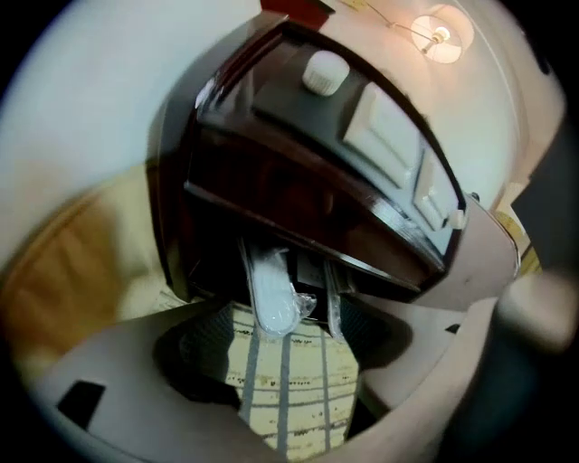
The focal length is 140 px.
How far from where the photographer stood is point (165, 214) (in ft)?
0.439

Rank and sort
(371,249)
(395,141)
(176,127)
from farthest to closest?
1. (371,249)
2. (395,141)
3. (176,127)

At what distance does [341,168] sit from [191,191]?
0.492 ft

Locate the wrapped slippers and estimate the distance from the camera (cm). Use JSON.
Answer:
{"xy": [270, 290], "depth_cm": 23.9}

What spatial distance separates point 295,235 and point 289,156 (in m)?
0.078

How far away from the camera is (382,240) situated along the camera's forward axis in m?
0.147

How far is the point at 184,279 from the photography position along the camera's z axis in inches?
8.48

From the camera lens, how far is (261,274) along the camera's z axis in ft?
0.819

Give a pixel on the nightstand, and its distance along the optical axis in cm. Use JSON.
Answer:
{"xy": [298, 199], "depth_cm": 12.6}

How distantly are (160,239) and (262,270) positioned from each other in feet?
0.596

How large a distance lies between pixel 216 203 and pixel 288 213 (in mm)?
73

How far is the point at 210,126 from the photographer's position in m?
0.092

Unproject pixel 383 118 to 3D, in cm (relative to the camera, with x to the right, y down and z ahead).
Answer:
(10.1, -11.5, 10.2)

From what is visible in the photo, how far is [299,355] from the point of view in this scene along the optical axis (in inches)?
11.73

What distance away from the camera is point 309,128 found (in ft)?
0.338

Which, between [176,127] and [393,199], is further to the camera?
[393,199]

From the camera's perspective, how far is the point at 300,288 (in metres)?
0.340

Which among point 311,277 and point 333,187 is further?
point 311,277

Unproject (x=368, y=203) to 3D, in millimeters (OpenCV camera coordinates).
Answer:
(84, -26, 127)
